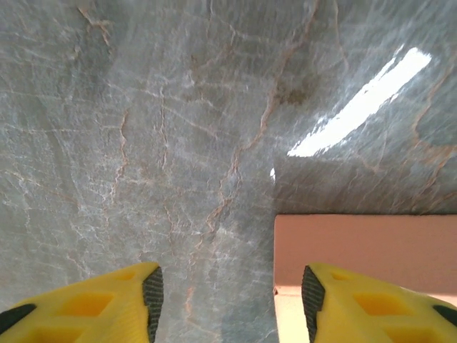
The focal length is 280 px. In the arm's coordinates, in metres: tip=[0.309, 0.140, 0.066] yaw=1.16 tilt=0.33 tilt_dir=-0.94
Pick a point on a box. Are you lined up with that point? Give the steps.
Box: pixel (364, 246)
Spot straight below the gripper: (250, 172)
Error right in the picture ≈ 0.054 m
Error up in the picture ≈ -0.021 m
Picture right, in the arm's axes = (cos(yaw), sin(yaw)) = (cos(1.16), sin(1.16)) = (0.399, 0.917)
Picture up, in the arm's axes = (-sin(yaw), cos(yaw)) = (-0.917, 0.399)
Move = error right × picture right + error up × picture up = 0.054 × (0.399, 0.917) + (-0.021) × (-0.917, 0.399) = (0.041, 0.041) m
New position = tip + move = (0.309, 0.140) + (0.041, 0.041) = (0.350, 0.181) m
Distance to move = √(0.041² + 0.041²) = 0.058 m
Lined up (within 0.02 m)? 0.058 ≥ 0.02, so no
